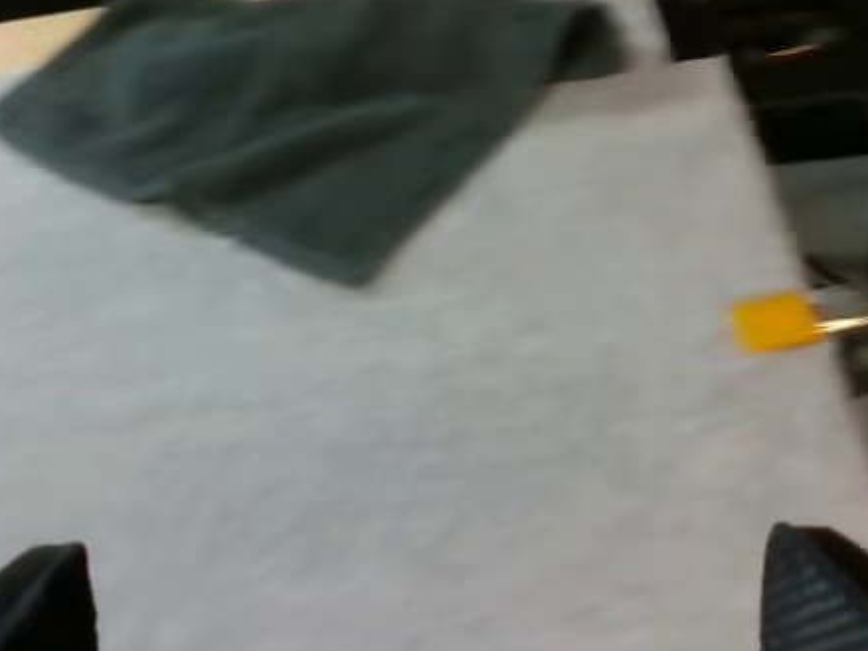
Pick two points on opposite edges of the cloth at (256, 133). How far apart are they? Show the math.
Physical size ≈ 30.1 cm
Endpoints: (5, 137), (511, 129)
Size in the image = √((511 − 5)² + (137 − 129)²) = 506 px
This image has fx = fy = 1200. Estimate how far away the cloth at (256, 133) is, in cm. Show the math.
Depth = focal length × physical size / size in the image = 1200 × 30.1 / 506 = 71.4 cm
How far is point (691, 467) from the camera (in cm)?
51.3
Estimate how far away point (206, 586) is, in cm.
51.4
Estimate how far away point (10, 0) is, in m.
1.28
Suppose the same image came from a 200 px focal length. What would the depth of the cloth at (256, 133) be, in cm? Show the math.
Depth = focal length × physical size / size in the image = 200 × 30.1 / 506 = 11.9 cm
